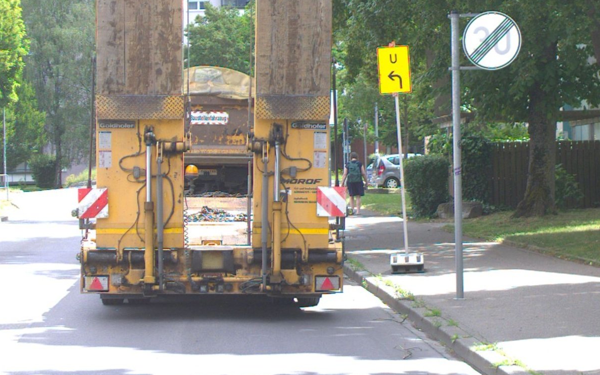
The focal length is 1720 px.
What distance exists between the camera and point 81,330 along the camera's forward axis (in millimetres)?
15745

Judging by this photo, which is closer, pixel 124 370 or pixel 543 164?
pixel 124 370

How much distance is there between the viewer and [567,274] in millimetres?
21072

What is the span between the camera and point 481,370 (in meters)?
13.2

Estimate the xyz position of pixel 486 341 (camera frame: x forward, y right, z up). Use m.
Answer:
(14.28, 1.54, -1.26)

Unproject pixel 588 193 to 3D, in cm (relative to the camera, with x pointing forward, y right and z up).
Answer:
(3842, 640, -12)

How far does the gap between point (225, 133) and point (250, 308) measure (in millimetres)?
9001

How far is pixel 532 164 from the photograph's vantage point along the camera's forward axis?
39639mm

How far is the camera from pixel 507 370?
40.3 feet

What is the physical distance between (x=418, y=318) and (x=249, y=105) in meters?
10.1

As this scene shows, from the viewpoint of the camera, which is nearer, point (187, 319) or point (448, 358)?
point (448, 358)

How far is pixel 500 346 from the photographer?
45.0 feet

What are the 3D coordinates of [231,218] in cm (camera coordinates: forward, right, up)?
(1968, -79, -35)

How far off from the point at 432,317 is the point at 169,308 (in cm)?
316

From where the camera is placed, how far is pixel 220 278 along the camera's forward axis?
53.0 ft

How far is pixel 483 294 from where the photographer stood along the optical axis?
18.5 m

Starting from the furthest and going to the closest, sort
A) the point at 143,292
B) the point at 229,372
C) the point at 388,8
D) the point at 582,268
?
the point at 388,8
the point at 582,268
the point at 143,292
the point at 229,372

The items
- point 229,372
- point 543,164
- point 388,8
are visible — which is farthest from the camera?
point 543,164

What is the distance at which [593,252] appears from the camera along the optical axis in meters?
24.0

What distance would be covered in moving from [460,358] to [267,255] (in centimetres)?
281

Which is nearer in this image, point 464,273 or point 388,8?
point 464,273

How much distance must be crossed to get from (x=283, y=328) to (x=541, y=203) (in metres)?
18.5

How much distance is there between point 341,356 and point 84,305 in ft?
16.7
